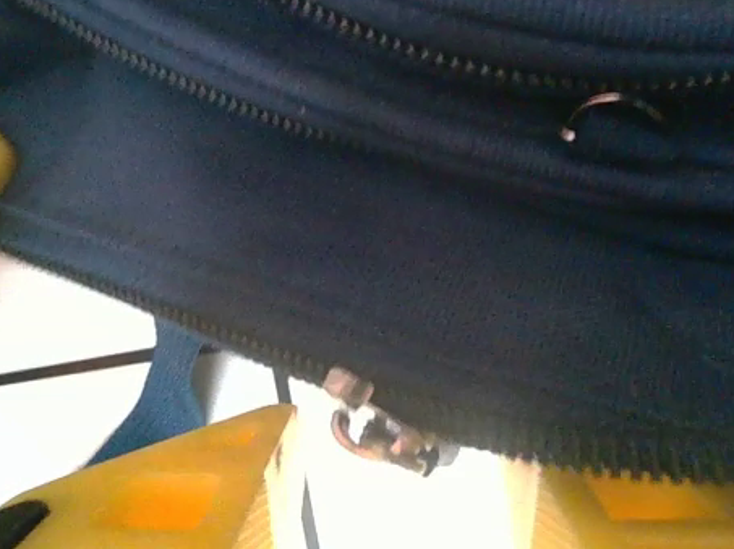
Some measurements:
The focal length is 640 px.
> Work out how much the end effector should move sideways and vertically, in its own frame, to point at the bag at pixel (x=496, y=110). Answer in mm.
It's 12 mm right and 46 mm up.
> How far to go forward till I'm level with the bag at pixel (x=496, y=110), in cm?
I'd say 1.1 cm.
